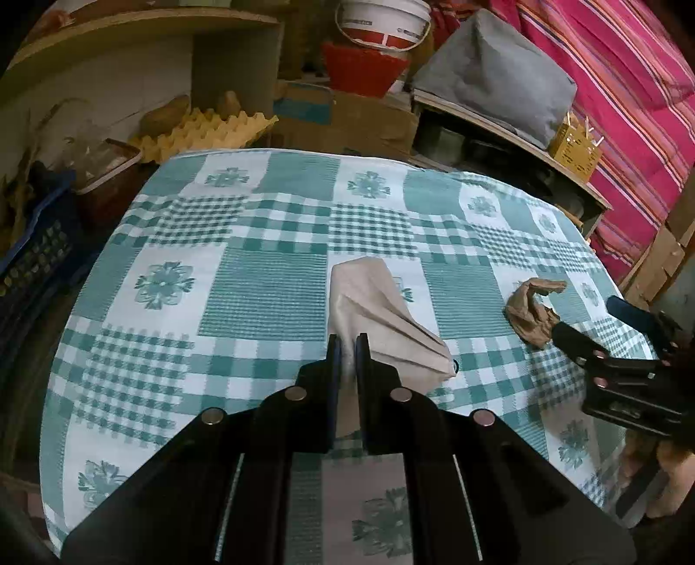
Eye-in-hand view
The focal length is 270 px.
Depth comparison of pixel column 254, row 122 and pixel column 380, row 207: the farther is pixel column 254, row 122.
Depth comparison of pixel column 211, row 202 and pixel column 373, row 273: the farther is pixel column 211, row 202.
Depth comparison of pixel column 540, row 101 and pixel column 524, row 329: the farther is pixel column 540, row 101.
